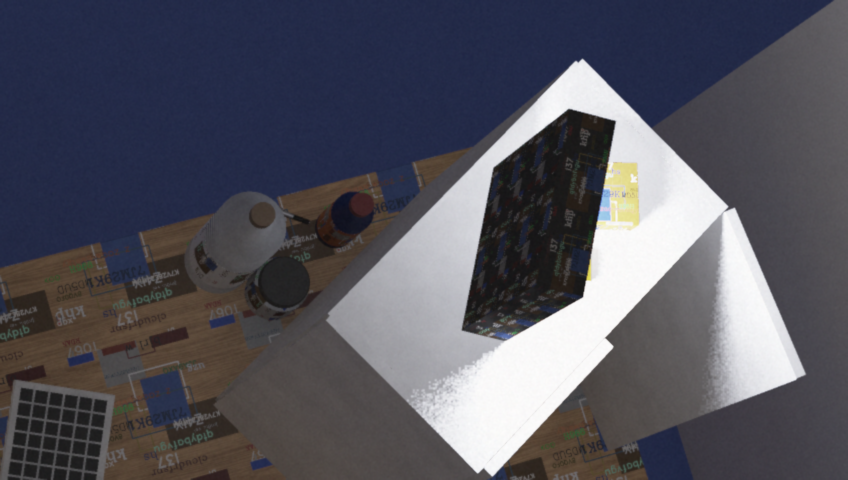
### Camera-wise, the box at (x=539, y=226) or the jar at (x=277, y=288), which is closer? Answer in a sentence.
Of the box at (x=539, y=226) and the jar at (x=277, y=288), the camera is closer to the box.

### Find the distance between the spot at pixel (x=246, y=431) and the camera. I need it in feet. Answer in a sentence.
Looking through the camera, the spot at pixel (x=246, y=431) is about 12.2 feet away.

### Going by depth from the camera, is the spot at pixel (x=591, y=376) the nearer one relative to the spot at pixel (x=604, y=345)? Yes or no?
no

